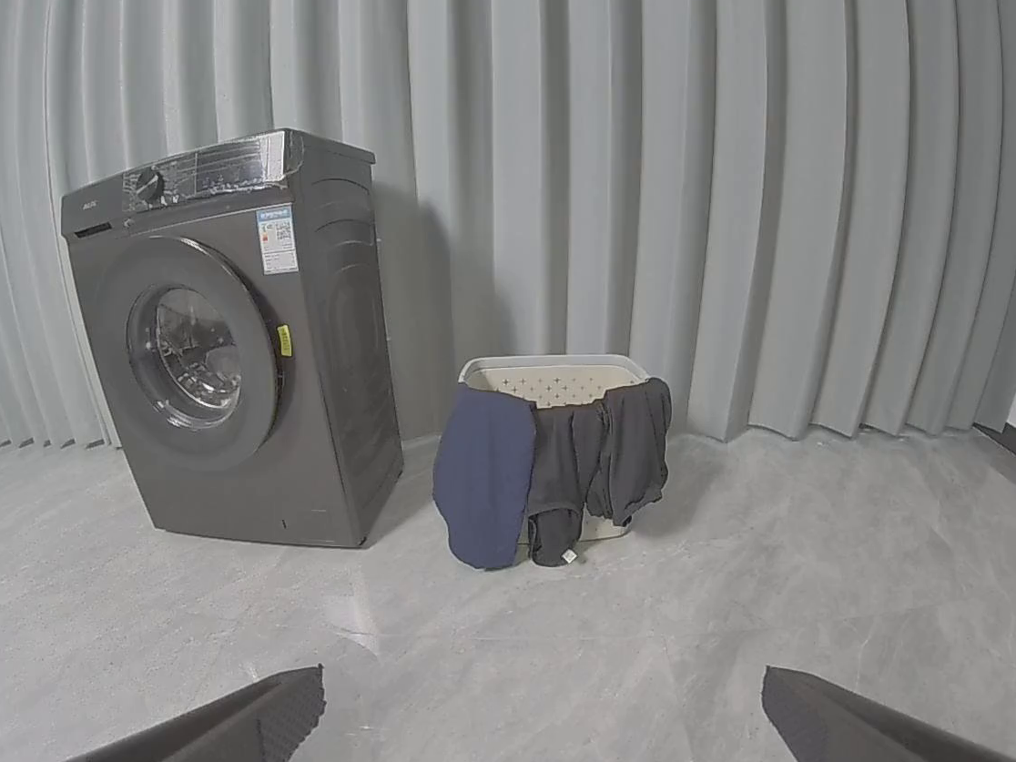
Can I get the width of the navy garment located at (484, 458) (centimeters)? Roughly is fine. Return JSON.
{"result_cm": 20}
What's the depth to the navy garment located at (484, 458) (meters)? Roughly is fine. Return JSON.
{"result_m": 0.87}
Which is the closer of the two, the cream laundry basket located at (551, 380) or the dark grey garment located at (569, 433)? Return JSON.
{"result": "dark grey garment"}
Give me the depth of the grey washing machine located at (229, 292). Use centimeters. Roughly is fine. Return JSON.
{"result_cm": 71}
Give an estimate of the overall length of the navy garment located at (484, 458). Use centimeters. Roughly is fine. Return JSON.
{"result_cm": 34}
